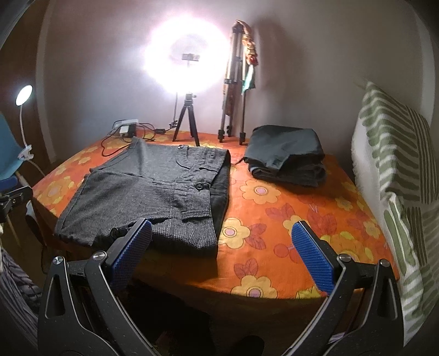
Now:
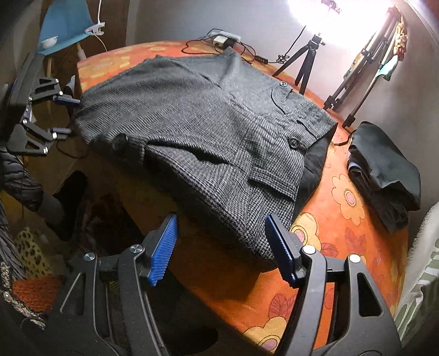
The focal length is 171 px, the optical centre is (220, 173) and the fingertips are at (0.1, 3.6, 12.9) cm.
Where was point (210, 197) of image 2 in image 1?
[165, 234]
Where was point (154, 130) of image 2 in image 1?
[123, 221]
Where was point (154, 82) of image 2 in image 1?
[103, 193]
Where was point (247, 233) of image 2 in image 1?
[191, 241]
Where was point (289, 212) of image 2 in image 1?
[210, 223]
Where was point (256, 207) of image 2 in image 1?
[191, 229]
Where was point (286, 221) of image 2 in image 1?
[210, 228]
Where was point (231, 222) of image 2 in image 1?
[180, 239]
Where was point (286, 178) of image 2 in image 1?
[201, 208]
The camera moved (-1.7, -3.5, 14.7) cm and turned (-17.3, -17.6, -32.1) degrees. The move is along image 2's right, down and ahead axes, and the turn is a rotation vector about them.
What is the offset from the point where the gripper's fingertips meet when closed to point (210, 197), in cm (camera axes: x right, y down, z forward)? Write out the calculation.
Same point in image 1: (165, 234)
Lens distortion: too large to triangulate
Depth by eye ≈ 12.1 cm
Right of the camera = (x - centre x) * depth / focal length = (210 - 220) * 12.1 / 171 = -0.7 cm
Down from the camera = (y - centre y) * depth / focal length = (197 - 173) * 12.1 / 171 = 1.7 cm
From the fingertips = (right, down, depth) - fingertips = (-0.7, 1.7, 12.1) - (0.1, 3.6, 12.9) = (-0.8, -1.9, -0.8) cm
Is that point where the fingertips would close? no
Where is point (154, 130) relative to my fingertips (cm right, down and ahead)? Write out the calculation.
Same point in image 1: (123, 221)
Lens distortion: too large to triangulate
Depth by eye ≈ 16.6 cm
Right of the camera ≈ -6.9 cm
Down from the camera ≈ -4.6 cm
From the fingertips = (right, down, depth) - fingertips = (-6.9, -4.6, 16.6) - (0.1, 3.6, 12.9) = (-7.0, -8.2, 3.7) cm
Is that point where the fingertips would close? no
